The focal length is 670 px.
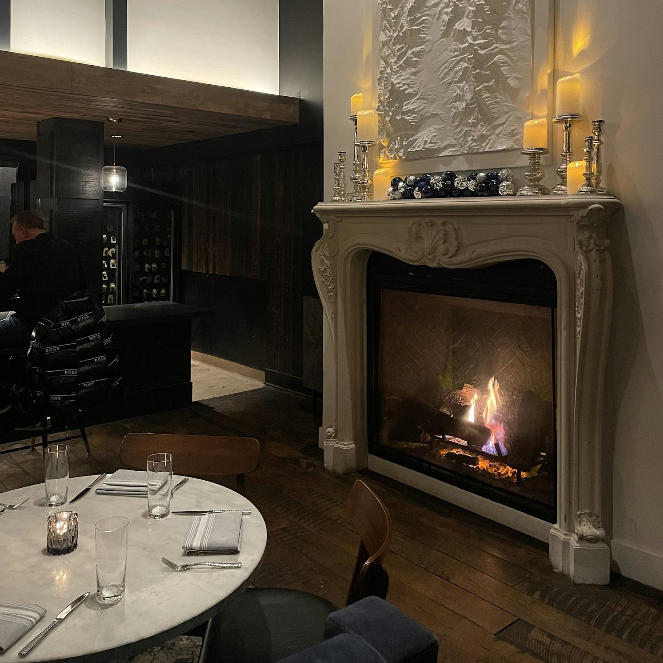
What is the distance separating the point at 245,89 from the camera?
5.79 metres

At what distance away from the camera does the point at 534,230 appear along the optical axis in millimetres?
3105

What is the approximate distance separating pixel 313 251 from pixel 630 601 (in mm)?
2603

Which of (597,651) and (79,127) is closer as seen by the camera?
(597,651)

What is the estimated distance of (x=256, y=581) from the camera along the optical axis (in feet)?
9.95

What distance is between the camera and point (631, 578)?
3000 mm

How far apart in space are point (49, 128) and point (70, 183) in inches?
20.3

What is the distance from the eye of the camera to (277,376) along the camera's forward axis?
6582 mm

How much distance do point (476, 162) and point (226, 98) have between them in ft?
8.41

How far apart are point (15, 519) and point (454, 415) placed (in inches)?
101

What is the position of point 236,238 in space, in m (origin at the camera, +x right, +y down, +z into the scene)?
(-0.99, -0.97, 7.00)

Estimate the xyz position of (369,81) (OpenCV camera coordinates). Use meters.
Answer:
(0.23, -1.53, 4.11)

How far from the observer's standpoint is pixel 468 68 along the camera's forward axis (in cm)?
345

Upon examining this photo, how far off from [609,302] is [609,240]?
0.26 m

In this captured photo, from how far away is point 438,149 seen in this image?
12.0ft

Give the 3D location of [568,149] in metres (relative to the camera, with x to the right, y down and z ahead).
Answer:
(1.05, -0.81, 3.00)

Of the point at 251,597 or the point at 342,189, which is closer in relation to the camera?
the point at 251,597

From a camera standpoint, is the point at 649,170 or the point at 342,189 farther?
the point at 342,189

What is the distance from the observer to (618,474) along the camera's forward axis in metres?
3.01

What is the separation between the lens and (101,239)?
18.9 feet

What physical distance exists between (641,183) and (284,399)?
3.92 m

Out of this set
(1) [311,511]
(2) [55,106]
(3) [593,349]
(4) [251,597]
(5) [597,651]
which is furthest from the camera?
(2) [55,106]

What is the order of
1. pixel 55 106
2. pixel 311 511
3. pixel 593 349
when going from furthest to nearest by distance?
pixel 55 106
pixel 311 511
pixel 593 349
